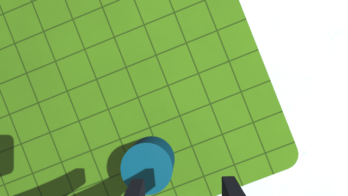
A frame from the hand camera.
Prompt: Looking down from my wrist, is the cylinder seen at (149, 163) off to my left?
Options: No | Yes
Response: Yes

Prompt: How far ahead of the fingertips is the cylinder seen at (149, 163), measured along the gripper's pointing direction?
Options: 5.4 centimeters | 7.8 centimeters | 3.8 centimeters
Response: 7.8 centimeters

